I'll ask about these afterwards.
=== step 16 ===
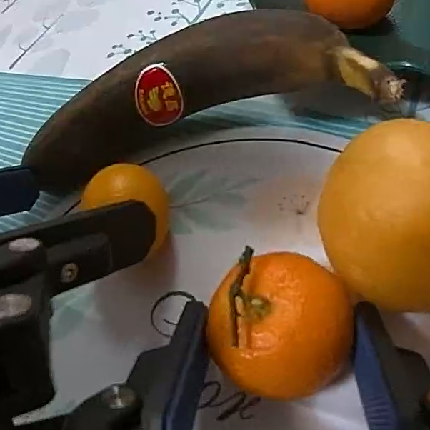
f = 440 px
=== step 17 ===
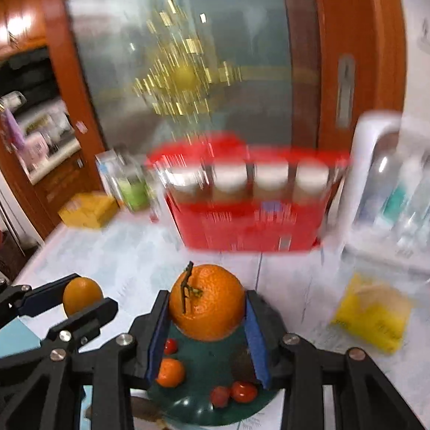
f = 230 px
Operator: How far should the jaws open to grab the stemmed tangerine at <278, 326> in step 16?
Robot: Approximately 1.5 inches.
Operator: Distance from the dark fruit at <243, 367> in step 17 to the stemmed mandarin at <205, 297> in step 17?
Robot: Straight line: 8.8 inches.
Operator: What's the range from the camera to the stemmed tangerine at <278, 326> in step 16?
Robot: About 3.9 inches from the camera.
